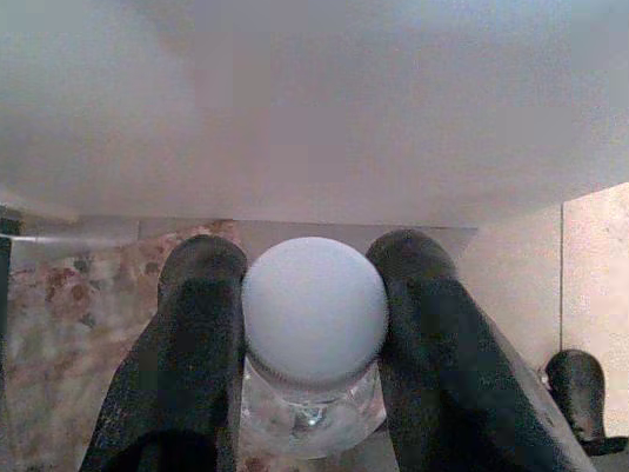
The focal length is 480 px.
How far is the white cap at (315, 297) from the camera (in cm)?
8.4
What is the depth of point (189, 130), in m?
0.23
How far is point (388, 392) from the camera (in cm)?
8.3
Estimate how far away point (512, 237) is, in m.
0.62
